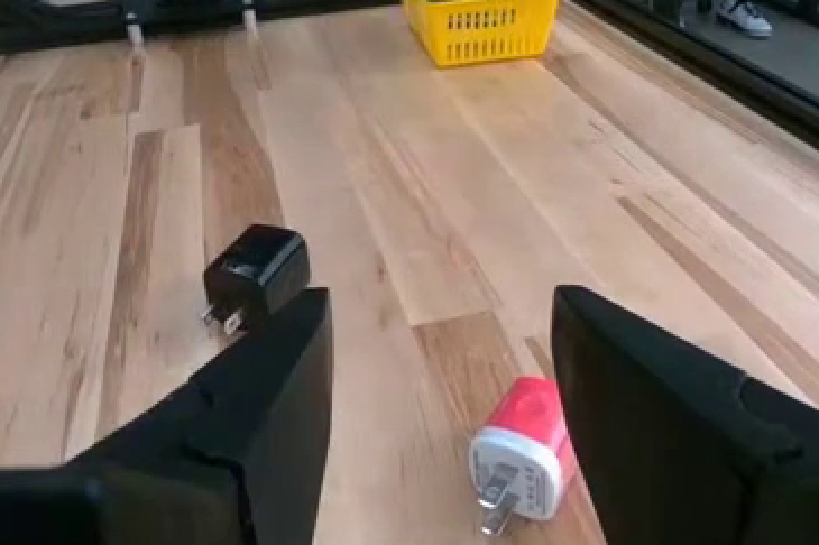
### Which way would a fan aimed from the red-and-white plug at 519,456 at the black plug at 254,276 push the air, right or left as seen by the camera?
left

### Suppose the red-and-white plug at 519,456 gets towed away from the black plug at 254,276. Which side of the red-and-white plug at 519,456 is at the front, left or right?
right

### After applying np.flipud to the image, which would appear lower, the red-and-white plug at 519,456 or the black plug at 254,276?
the black plug

